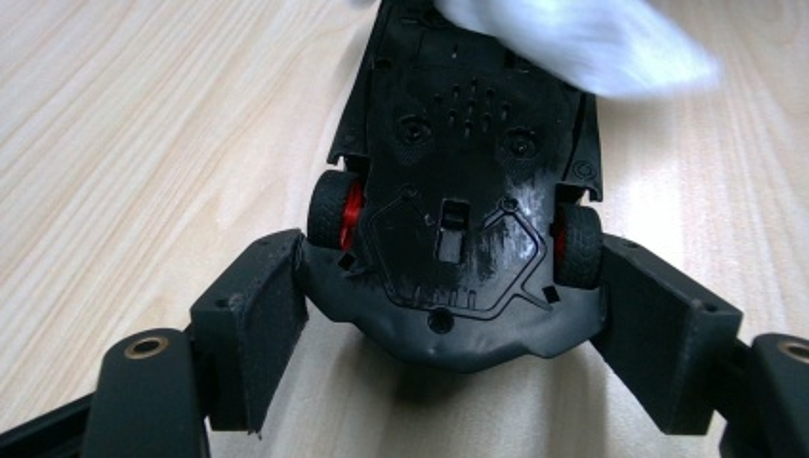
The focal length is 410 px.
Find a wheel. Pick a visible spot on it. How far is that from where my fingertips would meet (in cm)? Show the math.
Where the fingertips would meet: pixel (442, 253), depth ≈ 11.2 cm
Wheel: pixel (334, 205), depth ≈ 8.4 cm
Forward = object depth − fingertip depth = 8.4 − 11.2 = -2.8 cm
Right of the fingertips ≈ -2.4 cm
Down from the fingertips ≈ -1.1 cm
Distance = √(forward² + right² + down²) = √((-2.8)² + (-2.4)² + (-1.1)²) = 3.8 cm
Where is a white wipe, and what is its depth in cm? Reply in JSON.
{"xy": [605, 42], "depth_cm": 9.1}
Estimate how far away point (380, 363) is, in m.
0.112
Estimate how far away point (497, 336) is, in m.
0.073
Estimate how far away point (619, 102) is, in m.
0.147
